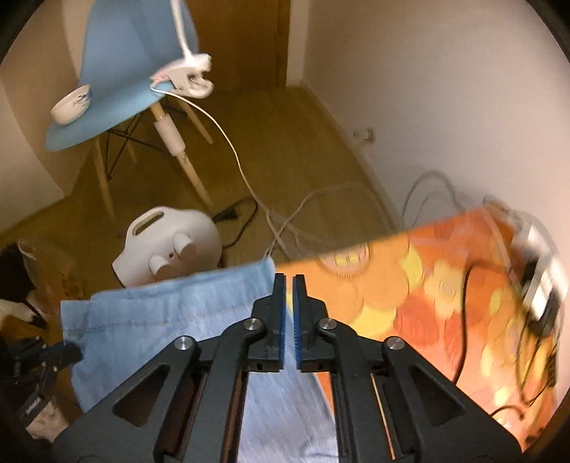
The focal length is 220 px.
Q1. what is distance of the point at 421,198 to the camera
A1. approx. 52.6 cm

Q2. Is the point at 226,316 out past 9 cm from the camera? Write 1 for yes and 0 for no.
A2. 1

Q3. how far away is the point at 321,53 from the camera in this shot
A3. approx. 78.0 cm

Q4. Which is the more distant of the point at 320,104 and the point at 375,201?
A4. the point at 320,104

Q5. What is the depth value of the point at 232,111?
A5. approx. 89.5 cm

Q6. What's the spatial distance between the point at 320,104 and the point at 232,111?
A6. approx. 41.3 cm

